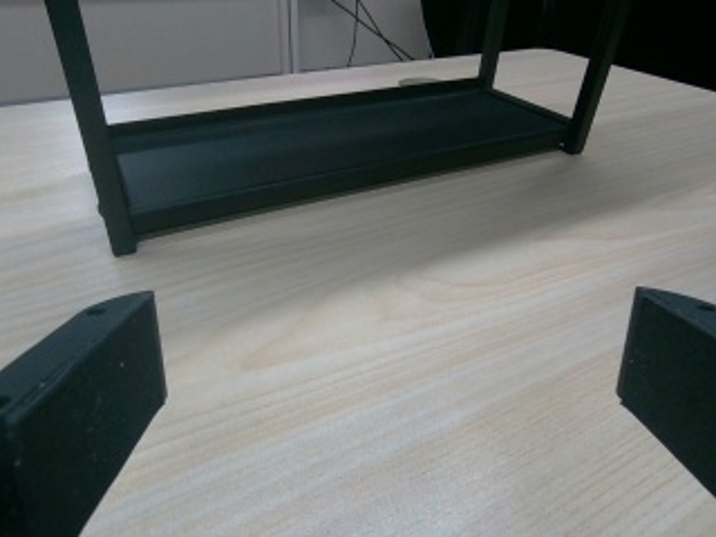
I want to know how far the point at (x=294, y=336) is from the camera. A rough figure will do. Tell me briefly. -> About 16 centimetres from the camera.
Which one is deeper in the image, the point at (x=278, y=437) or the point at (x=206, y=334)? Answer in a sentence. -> I'd go with the point at (x=206, y=334).
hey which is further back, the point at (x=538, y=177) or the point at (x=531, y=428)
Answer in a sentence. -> That's the point at (x=538, y=177).
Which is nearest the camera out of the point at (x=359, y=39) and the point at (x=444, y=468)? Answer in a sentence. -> Pretty sure it's the point at (x=444, y=468).
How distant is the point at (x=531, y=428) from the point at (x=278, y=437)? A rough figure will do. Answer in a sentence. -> They're about 7 centimetres apart.
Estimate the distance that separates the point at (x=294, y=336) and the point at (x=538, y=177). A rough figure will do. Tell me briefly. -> About 17 centimetres apart.
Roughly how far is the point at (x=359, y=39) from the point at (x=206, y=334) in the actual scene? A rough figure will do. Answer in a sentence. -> They're about 146 centimetres apart.
